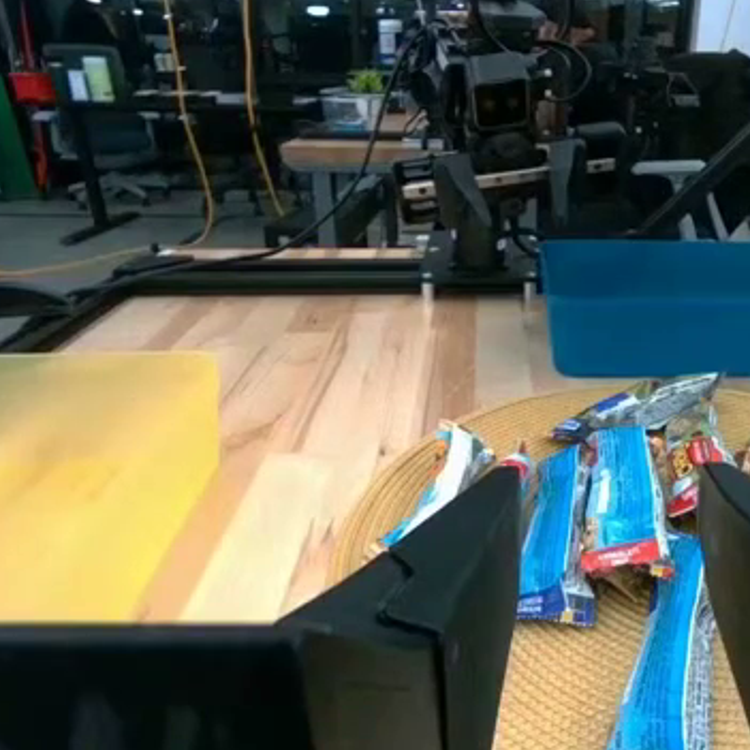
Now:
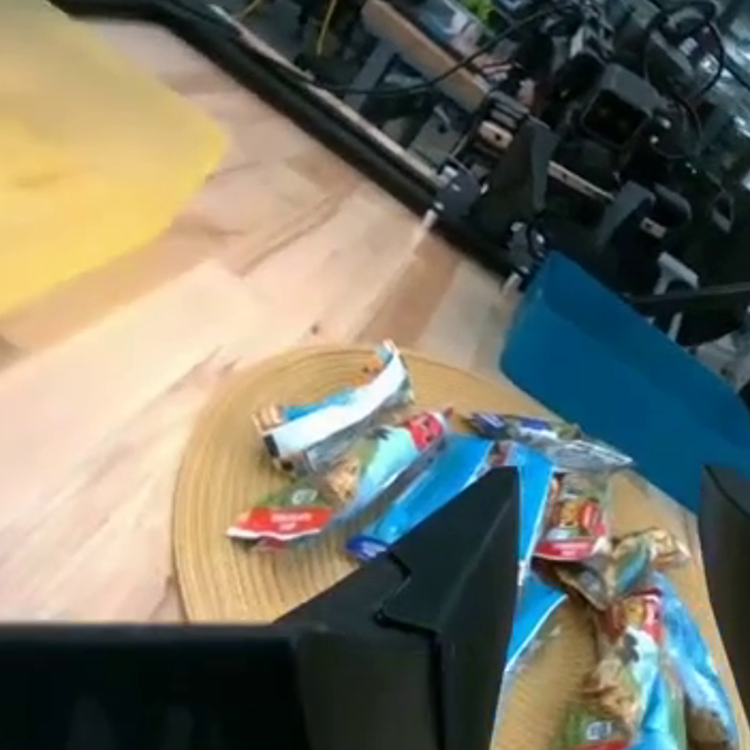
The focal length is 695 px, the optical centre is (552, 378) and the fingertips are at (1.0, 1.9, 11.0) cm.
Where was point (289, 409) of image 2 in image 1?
[389, 535]
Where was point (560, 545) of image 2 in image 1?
[688, 494]
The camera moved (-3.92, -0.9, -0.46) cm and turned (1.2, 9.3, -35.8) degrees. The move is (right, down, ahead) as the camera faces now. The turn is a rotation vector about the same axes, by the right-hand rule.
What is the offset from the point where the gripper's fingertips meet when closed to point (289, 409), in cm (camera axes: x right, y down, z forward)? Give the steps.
In image 1: (389, 535)
Lens distortion: small
With the camera's turn undone = (389, 535) rotated by (-1.2, -9.3, 35.8) degrees = (199, 391)
Disparity in x = 199 - 289 = -90 px
Pixels from centre = 199 - 552 = -353 px
Depth = (focal length * move right - pixels from centre * move ahead) / disparity = (695 * (-3.92) - (-353) * (-0.46)) / (-90) = (-2724.4 - 162.38) / (-90) = -2886.78 / (-90) = 32.1 cm
Right of the camera = (x - centre x) * depth / focal length = (289 - 552) * 32.1 / 695 = -12.1 cm
Down from the camera = (y - centre y) * depth / focal length = (409 - 378) * 32.1 / 695 = 1.4 cm
From the fingertips = (right, down, depth) - fingertips = (-12.1, 1.4, 32.1) - (1.0, 1.9, 11.0) = (-13.1, -0.5, 21.1) cm
Would the fingertips close on that exact spot? no
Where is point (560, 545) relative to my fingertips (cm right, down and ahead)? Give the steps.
In image 1: (688, 494)
Lens distortion: small
With the camera's turn undone = (688, 494) rotated by (-1.2, -9.3, 35.8) degrees = (484, 530)
Disparity in x = 484 - 560 = -76 px
Pixels from centre = 484 - 552 = -68 px
Depth = (focal length * move right - pixels from centre * move ahead) / disparity = (695 * (-3.92) - (-68) * (-0.46)) / (-76) = (-2724.4 - 31.28) / (-76) = -2755.68 / (-76) = 36.3 cm
Right of the camera = (x - centre x) * depth / focal length = (560 - 552) * 36.3 / 695 = 0.4 cm
Down from the camera = (y - centre y) * depth / focal length = (545 - 378) * 36.3 / 695 = 8.7 cm
From the fingertips = (right, down, depth) - fingertips = (0.4, 8.7, 36.3) - (1.0, 1.9, 11.0) = (-0.6, 6.8, 25.3) cm
Would the fingertips close on that exact spot? no
